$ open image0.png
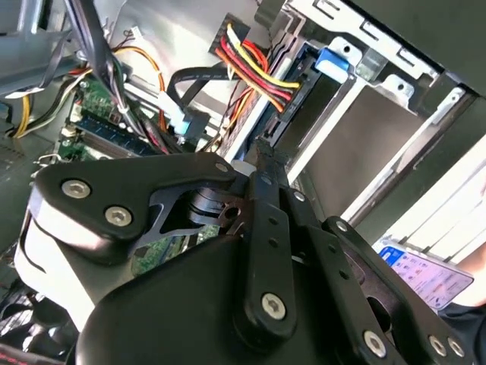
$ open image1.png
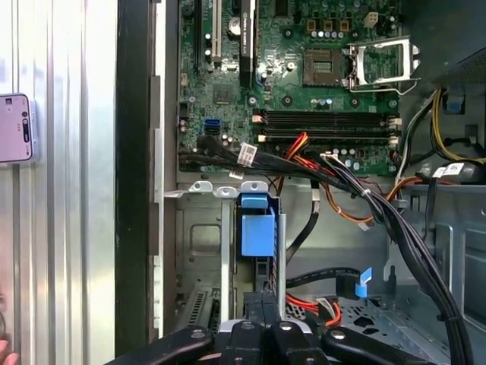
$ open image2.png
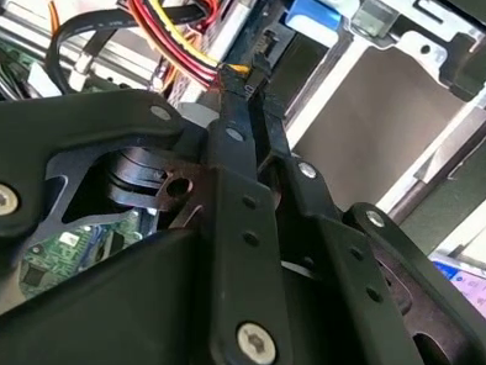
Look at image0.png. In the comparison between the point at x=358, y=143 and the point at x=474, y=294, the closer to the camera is the point at x=358, y=143.
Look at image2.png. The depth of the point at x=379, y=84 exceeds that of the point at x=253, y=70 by 102 millimetres.
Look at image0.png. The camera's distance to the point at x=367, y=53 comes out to 155 millimetres.
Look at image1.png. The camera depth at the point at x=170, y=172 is 303 millimetres.
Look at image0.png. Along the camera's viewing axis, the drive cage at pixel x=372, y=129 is 238 millimetres out.
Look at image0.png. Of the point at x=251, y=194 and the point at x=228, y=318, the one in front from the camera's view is the point at x=228, y=318.
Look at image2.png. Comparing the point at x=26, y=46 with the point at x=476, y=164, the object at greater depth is the point at x=26, y=46.
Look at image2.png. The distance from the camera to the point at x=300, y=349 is 78 millimetres.
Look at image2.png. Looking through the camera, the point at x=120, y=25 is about 189 millimetres away.
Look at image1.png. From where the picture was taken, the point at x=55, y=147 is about 344 millimetres away.
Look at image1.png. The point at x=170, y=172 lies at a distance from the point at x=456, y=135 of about 325 millimetres.
